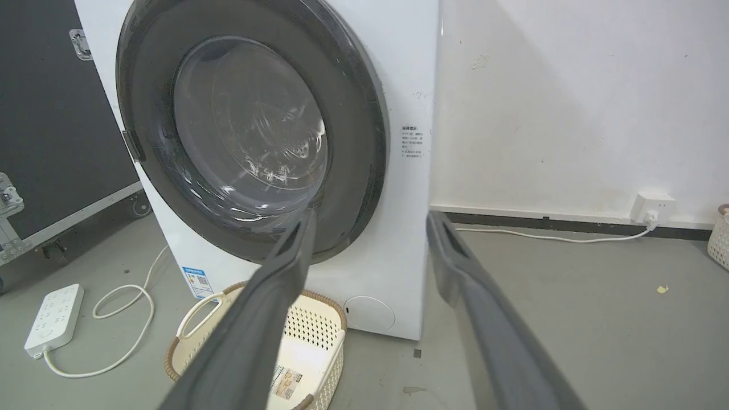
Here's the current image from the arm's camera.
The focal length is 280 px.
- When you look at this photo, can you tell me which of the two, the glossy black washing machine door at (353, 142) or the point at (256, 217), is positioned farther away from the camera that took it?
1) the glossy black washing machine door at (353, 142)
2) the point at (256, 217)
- 2
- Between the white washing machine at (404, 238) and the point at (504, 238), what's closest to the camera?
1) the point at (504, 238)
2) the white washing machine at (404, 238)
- 2
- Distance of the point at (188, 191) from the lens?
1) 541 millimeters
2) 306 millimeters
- 1
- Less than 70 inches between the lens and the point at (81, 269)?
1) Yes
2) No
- 1
